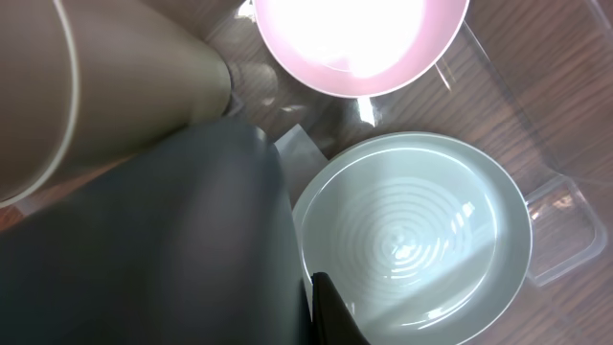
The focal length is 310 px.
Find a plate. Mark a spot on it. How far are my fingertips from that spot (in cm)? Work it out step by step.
Where the fingertips would meet: at (304, 283), depth ≈ 9.5 cm
Plate: at (414, 230), depth ≈ 25.6 cm
Forward = object depth - fingertip depth = 25.6 - 9.5 = 16.1 cm
Right of the fingertips ≈ 8.9 cm
Down from the fingertips ≈ 1.3 cm
Straight-line distance = sqrt(forward^2 + right^2 + down^2) = sqrt(16.1^2 + 8.9^2 + 1.3^2) = 18.4 cm
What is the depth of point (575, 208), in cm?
26.1
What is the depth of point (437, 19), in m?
0.179
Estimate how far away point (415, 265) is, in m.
0.262
